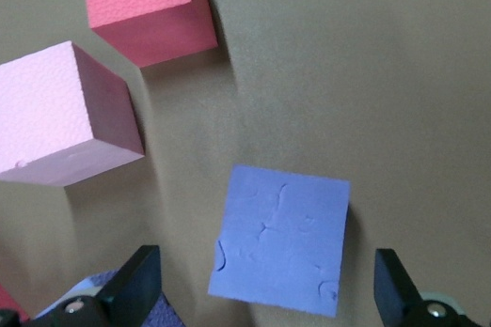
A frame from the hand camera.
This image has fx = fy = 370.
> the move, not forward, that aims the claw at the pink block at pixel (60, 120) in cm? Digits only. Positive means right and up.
(-10.9, 6.5)
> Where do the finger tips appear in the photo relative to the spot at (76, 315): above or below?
above
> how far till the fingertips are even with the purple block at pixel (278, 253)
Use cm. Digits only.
0.7
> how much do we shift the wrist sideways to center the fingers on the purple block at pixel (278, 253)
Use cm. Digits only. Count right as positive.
0.5
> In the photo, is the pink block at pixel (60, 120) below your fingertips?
no
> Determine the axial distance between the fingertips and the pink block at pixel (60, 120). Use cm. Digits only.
2.9
